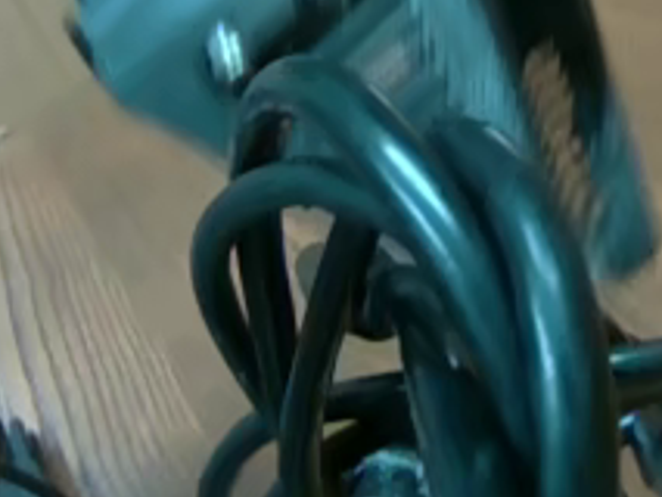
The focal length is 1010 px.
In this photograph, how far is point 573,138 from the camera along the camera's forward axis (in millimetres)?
219

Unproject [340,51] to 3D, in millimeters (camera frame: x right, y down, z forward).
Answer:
(2, -31, 159)

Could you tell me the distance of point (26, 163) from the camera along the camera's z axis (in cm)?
93.3

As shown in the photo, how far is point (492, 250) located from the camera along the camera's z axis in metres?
0.087

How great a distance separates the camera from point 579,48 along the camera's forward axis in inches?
8.85

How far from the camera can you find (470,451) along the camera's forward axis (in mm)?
82

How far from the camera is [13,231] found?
0.857 meters

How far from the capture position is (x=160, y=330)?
688 mm

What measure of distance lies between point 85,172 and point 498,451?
0.830 metres

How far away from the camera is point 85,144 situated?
3.013ft

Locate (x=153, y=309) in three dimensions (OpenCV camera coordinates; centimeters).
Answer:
(-11.1, 3.8, 70.8)

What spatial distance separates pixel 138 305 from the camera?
2.355ft

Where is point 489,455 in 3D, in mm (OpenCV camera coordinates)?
(13, 16, 81)
